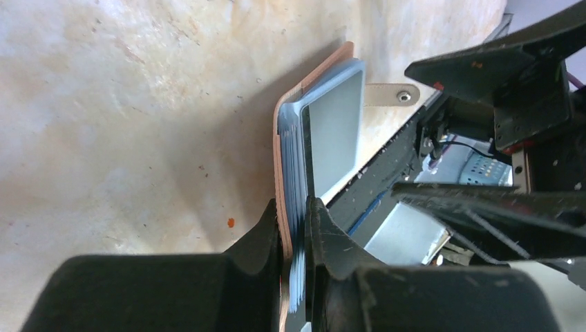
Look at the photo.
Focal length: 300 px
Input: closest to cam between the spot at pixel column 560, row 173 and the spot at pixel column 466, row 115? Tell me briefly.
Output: The spot at pixel column 560, row 173 is nearer.
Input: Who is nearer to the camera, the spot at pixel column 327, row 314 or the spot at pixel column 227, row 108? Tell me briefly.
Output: The closer one is the spot at pixel column 327, row 314.
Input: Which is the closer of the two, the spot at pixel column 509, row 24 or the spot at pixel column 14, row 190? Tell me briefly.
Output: The spot at pixel column 14, row 190 is nearer the lens.
